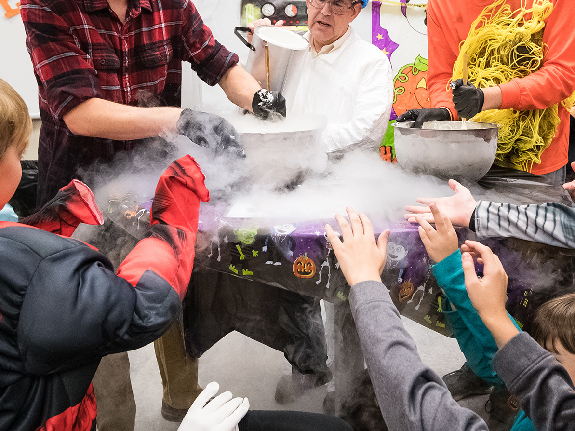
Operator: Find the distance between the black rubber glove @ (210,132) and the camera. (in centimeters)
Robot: 179.5 cm
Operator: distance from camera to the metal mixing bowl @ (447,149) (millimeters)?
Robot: 1839 mm
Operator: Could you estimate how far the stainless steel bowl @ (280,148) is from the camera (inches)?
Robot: 68.2 in
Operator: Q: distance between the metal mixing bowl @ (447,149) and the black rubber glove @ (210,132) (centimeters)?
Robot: 65.3 cm
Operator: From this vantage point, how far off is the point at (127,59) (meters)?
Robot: 2.101 m
